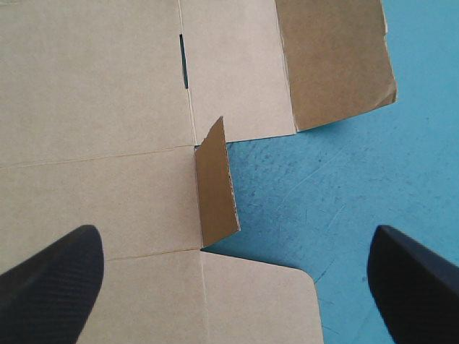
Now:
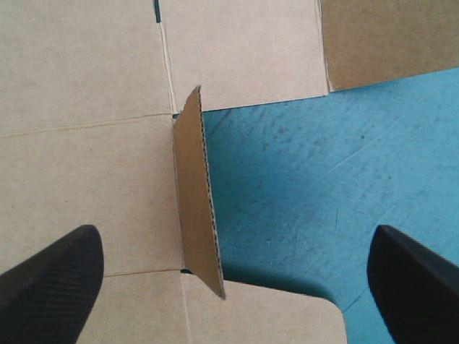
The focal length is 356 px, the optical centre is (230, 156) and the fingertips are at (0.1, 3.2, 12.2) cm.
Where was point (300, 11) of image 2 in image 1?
[276, 83]
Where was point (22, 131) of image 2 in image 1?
[89, 157]
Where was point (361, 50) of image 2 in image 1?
[314, 105]
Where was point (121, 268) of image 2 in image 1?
[158, 249]
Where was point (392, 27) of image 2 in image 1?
[331, 91]
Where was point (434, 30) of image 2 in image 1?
[354, 92]
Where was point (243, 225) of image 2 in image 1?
[242, 221]
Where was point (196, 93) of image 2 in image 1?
[219, 122]
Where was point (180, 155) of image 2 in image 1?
[202, 168]
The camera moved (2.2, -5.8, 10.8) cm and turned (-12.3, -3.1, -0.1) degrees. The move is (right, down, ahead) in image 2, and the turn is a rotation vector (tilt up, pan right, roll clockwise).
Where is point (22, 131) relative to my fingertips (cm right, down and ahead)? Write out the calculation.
Same point in image 1: (89, 157)
Lens distortion: small
With the camera's turn undone = (89, 157) rotated by (12.3, 3.1, 0.1) degrees = (108, 80)
Disparity in x = 108 − 22 = 86 px
Pixels from centre = 108 − 230 = -122 px
Depth = (focal length × move right − pixels from centre × move ahead) ÷ disparity = (356 × 2.2 − (-122) × 10.8) ÷ 86 = (783.2 − (-1317.6)) ÷ 86 = 2100.8 ÷ 86 = 24.4 cm
Right of the camera ≈ -14.1 cm
Down from the camera ≈ -1.7 cm
From the fingertips = (right, down, depth) − fingertips = (-14.1, -1.7, 24.4) − (0.1, 3.2, 12.2) = (-14.2, -4.9, 12.2) cm
Between the fingers? no
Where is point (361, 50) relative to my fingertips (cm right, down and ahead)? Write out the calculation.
Same point in image 1: (314, 105)
Lens distortion: small
With the camera's turn undone = (314, 105) rotated by (12.3, 3.1, 0.1) degrees = (340, 22)
Disparity in y = 22 − 50 = -28 px
Pixels from centre = 22 − 156 = -134 px
Depth = (focal length × move down − pixels from centre × move ahead) ÷ disparity = (356 × (-5.8) − (-134) × 10.8) ÷ (-28) = (-2064.8 − (-1447.2)) ÷ (-28) = -617.6 ÷ (-28) = 22.1 cm
Right of the camera ≈ 8.0 cm
Down from the camera ≈ -6.5 cm
From the fingertips = (right, down, depth) − fingertips = (8.0, -6.5, 22.1) − (0.1, 3.2, 12.2) = (7.9, -9.7, 9.9) cm
Between the fingers? no
